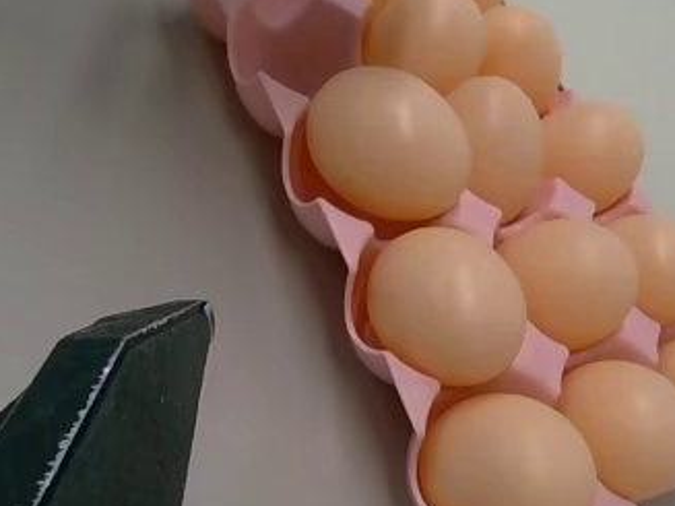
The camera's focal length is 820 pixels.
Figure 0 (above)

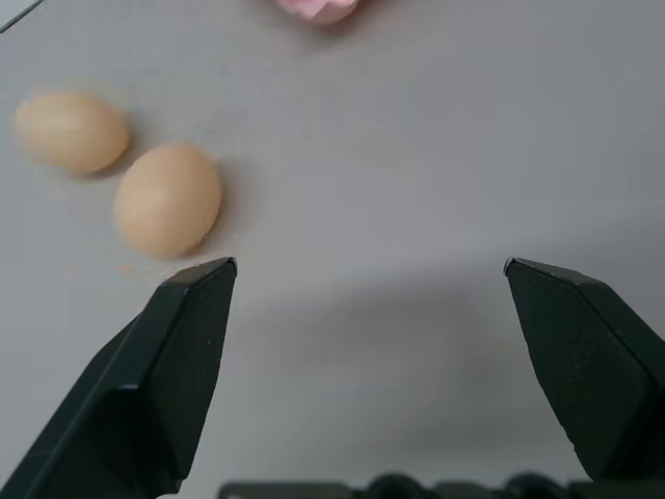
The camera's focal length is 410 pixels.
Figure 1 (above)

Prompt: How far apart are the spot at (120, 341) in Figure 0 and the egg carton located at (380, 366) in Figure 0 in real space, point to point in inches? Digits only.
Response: 5.2

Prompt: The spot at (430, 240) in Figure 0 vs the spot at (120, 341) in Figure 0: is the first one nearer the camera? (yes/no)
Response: no

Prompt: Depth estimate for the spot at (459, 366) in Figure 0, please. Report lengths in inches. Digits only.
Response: 7.7

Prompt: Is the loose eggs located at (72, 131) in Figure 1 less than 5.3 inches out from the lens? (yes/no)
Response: no

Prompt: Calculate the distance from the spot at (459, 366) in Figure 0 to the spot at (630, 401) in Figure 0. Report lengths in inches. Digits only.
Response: 2.1

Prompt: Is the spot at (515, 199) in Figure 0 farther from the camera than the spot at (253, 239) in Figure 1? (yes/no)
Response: yes

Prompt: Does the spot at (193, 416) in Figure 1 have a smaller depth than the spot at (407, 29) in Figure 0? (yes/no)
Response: yes

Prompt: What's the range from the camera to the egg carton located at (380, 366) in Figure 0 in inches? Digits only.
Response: 8.0

